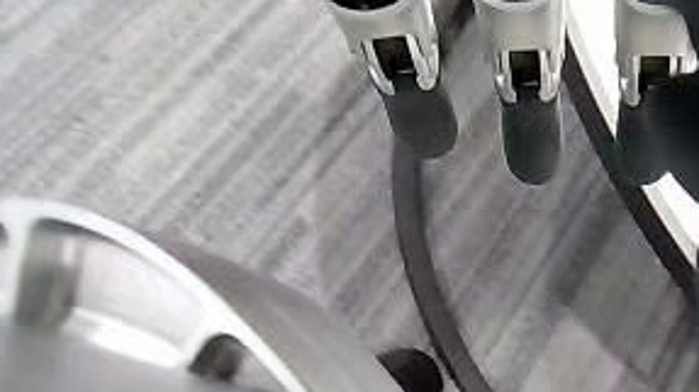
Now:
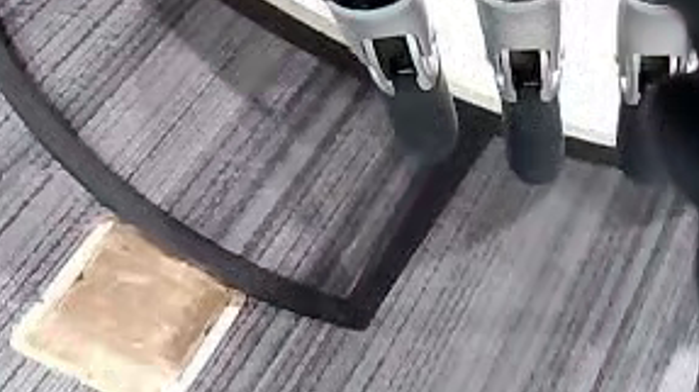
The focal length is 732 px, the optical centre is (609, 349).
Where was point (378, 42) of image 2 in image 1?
on the gripper
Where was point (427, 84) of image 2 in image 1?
on the gripper
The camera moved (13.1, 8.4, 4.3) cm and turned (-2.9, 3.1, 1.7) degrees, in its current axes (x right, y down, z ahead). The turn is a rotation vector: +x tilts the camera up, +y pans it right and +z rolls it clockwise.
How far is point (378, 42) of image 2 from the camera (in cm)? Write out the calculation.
Same point in image 1: it moves with the camera, so can't triangulate
Depth ≈ 18.3 cm
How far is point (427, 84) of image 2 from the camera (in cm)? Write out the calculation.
Same point in image 1: it moves with the camera, so can't triangulate
Depth ≈ 21.1 cm
